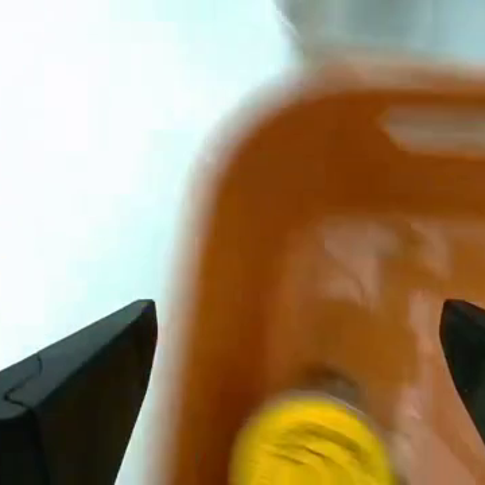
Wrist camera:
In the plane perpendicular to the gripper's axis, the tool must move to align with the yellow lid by 5 mm to the right and 53 mm down.
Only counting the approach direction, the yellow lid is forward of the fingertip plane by 15 mm.
